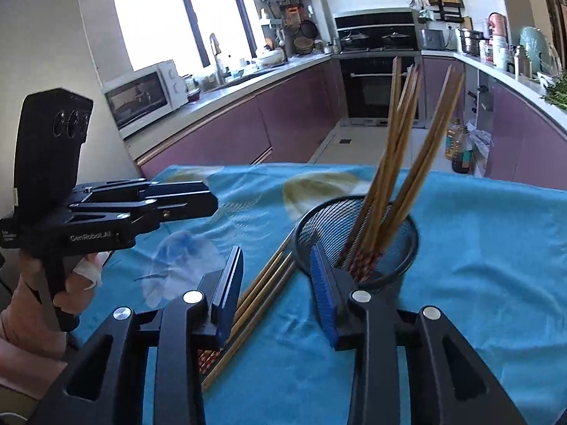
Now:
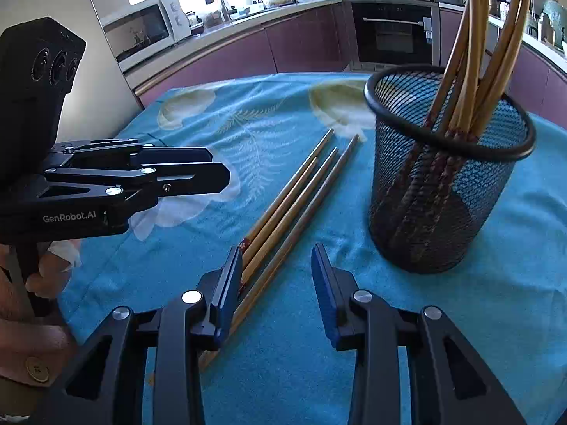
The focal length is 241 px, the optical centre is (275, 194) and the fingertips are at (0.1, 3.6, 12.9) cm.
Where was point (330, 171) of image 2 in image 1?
[290, 264]
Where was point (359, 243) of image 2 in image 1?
[305, 319]
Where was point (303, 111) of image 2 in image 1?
[276, 205]
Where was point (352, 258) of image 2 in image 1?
[299, 329]
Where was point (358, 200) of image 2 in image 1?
[307, 288]
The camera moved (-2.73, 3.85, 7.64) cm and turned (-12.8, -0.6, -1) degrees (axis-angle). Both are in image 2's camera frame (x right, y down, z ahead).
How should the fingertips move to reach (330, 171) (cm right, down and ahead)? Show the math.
In image 1: (290, 264)
Lens distortion: small
With the camera's turn undone = (290, 264) rotated by (12.8, 0.6, 1) degrees = (291, 209)
Disparity in x = 291 − 330 = -39 px
Pixels from centre = 291 − 275 = 16 px
Depth = (focal length × move right − pixels from centre × move ahead) ÷ disparity = (241 × (-2.73) − 16 × 7.64) ÷ (-39) = (-657.93 − 122.24) ÷ (-39) = -780.17 ÷ (-39) = 20.0 cm
Right of the camera = (x − centre x) × depth ÷ focal length = (330 − 275) × 20.0 ÷ 241 = 4.6 cm
Down from the camera = (y − centre y) × depth ÷ focal length = (171 − 194) × 20.0 ÷ 241 = -1.9 cm
Offset = (right, down, depth) − fingertips = (4.6, -1.9, 20.0) − (0.1, 3.6, 12.9) = (4.5, -5.5, 7.1) cm
Between the fingers? no
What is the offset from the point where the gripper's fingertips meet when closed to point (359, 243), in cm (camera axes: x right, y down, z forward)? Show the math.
In image 1: (305, 319)
Lens distortion: noticeable, but triangulation still works here
With the camera's turn undone = (305, 319) rotated by (12.8, 0.6, 1) degrees = (303, 257)
Disparity in x = 303 − 359 = -56 px
Pixels from centre = 303 − 275 = 28 px
Depth = (focal length × move right − pixels from centre × move ahead) ÷ disparity = (241 × (-2.73) − 28 × 7.64) ÷ (-56) = (-657.93 − 213.92) ÷ (-56) = -871.85 ÷ (-56) = 15.6 cm
Right of the camera ≈ 5.8 cm
Down from the camera ≈ 3.4 cm
Offset = (right, down, depth) − fingertips = (5.8, 3.4, 15.6) − (0.1, 3.6, 12.9) = (5.7, -0.2, 2.7) cm
Between the fingers? no
